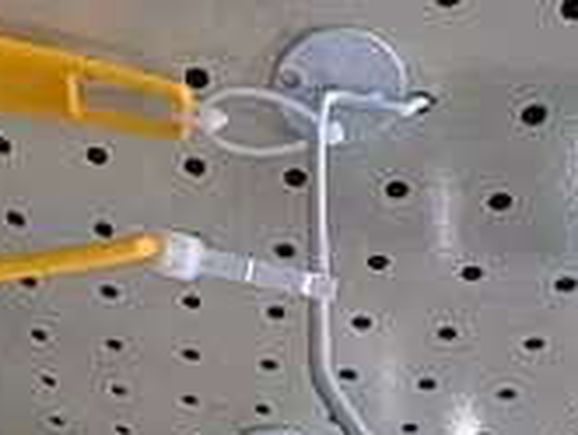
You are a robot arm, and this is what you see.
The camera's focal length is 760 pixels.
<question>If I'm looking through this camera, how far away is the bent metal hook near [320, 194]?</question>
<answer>Around 7 inches.</answer>
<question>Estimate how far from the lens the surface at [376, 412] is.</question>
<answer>Around 12 inches.</answer>
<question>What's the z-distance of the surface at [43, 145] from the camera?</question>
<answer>Around 9 inches.</answer>
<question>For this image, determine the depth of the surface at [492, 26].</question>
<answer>Around 7 inches.</answer>
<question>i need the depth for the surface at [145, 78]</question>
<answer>Around 8 inches.</answer>
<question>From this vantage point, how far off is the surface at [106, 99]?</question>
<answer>Around 8 inches.</answer>
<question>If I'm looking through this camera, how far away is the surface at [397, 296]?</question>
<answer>Around 10 inches.</answer>
